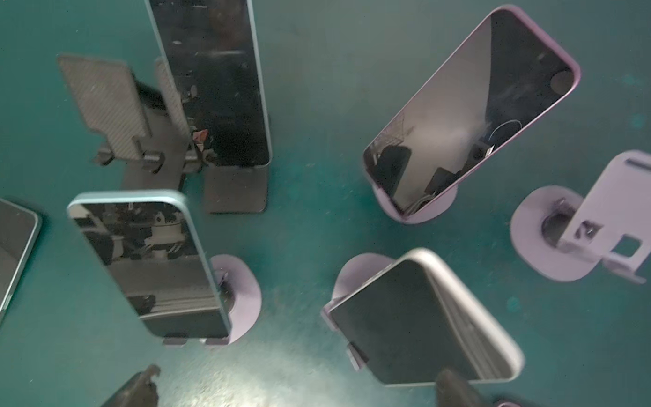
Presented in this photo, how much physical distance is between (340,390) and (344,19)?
1.258 ft

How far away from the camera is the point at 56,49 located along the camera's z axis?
387 mm

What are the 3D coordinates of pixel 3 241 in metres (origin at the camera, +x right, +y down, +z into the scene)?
(-0.371, 0.041, 0.327)

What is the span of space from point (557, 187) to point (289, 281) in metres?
0.283

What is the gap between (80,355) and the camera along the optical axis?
31.0 centimetres

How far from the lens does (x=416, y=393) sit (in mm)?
303

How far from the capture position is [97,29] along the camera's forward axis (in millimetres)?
392

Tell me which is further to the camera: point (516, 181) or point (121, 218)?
point (516, 181)

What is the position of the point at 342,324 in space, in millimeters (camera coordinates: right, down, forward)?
(13, 95, 265)

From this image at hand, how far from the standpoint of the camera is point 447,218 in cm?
33.6

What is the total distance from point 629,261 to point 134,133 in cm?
42.4

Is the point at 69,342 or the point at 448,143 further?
the point at 69,342

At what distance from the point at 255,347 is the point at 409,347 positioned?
6.70 inches

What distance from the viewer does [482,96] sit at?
9.30 inches

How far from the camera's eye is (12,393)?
0.303 m

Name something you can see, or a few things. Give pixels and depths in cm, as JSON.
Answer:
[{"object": "blue phone", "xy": [151, 263], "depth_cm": 19.8}, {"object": "empty stand", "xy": [609, 216], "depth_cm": 26.3}]

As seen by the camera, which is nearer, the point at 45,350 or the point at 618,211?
the point at 618,211

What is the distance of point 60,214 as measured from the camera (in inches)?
13.45
